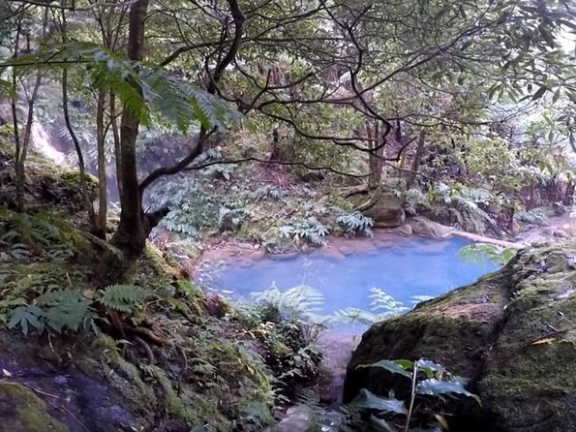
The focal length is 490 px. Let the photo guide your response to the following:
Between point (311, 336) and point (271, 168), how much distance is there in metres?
6.06

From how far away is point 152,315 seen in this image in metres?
2.83

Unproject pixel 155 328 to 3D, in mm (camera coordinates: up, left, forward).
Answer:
(-580, 682, 2528)

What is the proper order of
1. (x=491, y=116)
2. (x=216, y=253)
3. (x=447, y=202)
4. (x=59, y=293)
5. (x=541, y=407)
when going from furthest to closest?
(x=447, y=202) > (x=216, y=253) > (x=491, y=116) > (x=59, y=293) > (x=541, y=407)

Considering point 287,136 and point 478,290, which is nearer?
point 478,290

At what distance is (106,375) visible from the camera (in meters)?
1.98

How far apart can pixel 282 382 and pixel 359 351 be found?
0.66 metres

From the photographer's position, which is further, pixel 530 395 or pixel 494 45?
pixel 494 45

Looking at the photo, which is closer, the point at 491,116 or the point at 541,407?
the point at 541,407

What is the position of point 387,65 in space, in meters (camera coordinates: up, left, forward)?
(1.00, -0.66, 3.24)

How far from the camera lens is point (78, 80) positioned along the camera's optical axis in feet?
9.63

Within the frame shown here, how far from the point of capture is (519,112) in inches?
105

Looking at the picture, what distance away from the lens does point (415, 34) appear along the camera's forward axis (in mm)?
2490

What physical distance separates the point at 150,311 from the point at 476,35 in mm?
2289

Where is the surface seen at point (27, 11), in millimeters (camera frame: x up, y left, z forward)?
(1294, 1646, 3115)

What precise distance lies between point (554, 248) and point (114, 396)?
7.86ft

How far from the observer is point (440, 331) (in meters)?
2.37

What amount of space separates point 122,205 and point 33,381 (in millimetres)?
1163

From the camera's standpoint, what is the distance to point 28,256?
8.58 ft

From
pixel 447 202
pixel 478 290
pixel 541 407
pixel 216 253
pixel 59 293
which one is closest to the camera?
pixel 541 407

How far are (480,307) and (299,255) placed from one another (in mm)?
5642

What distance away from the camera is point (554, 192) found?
11643 millimetres

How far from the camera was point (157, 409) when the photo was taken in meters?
2.05
